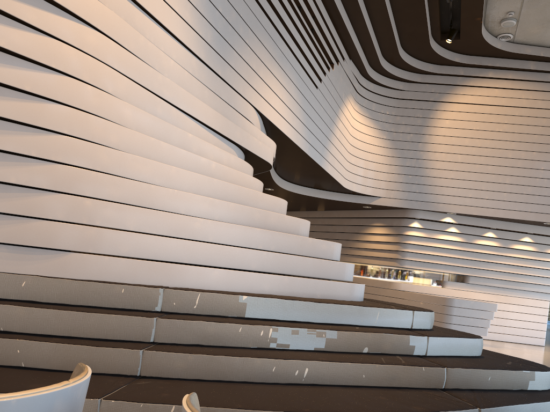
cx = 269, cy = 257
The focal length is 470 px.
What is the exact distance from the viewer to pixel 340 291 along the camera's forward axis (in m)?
4.19

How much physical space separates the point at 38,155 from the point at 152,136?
92cm

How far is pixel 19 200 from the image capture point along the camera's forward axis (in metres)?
2.87

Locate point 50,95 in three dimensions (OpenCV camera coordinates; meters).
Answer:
(-1.32, -0.97, 2.86)

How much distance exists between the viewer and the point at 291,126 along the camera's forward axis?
21.2 ft

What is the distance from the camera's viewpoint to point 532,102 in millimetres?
9829

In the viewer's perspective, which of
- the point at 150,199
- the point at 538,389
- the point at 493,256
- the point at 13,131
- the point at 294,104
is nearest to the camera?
the point at 13,131

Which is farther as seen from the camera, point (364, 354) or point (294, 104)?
point (294, 104)

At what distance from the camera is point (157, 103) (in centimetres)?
367

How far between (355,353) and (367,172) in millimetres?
7111

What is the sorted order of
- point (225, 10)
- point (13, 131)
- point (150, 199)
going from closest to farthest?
point (13, 131), point (150, 199), point (225, 10)

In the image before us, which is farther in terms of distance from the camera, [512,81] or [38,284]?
[512,81]

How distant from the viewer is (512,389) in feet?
12.5

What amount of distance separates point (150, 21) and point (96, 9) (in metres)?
0.58

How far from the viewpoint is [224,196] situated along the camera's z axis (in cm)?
398

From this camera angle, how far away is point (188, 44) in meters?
3.98

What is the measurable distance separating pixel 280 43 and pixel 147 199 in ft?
11.2

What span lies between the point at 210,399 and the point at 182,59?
9.24ft

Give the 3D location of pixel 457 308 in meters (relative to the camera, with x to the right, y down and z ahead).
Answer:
(3.96, 1.09, 9.96)

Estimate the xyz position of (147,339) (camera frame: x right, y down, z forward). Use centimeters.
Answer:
(-78, 53, 302)

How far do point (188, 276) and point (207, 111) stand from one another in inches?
67.9

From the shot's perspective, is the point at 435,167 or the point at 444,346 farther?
the point at 435,167

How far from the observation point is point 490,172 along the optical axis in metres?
9.93
